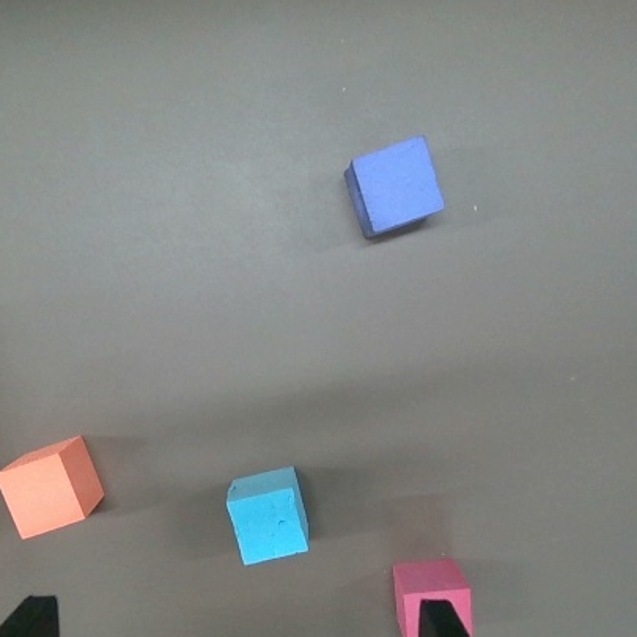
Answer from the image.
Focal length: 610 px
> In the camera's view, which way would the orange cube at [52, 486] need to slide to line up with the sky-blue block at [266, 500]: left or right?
right
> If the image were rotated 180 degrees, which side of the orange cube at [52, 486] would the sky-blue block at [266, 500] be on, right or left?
left
